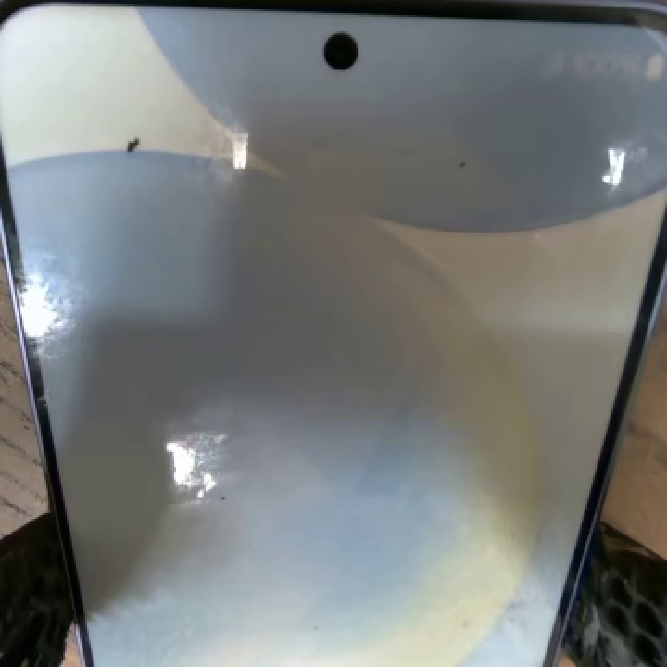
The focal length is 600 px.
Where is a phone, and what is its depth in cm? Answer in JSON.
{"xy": [339, 195], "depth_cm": 6.5}
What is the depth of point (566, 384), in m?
0.073
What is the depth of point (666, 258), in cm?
6.6
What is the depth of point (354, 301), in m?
0.069
